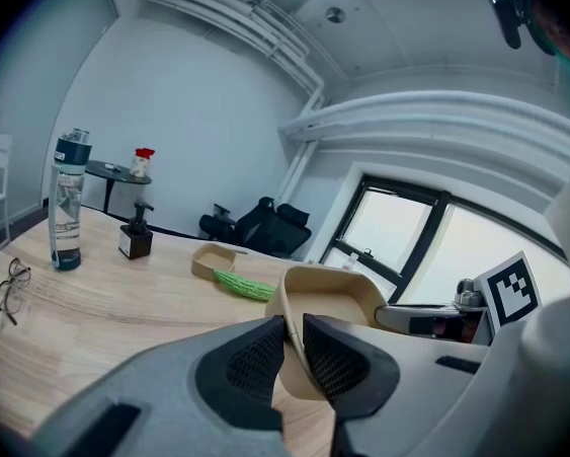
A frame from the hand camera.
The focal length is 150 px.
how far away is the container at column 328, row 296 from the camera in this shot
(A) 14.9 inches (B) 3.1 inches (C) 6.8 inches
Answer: (C)
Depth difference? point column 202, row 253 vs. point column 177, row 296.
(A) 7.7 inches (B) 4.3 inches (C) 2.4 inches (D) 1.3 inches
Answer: (A)
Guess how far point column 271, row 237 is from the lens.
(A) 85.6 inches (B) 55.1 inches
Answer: (B)
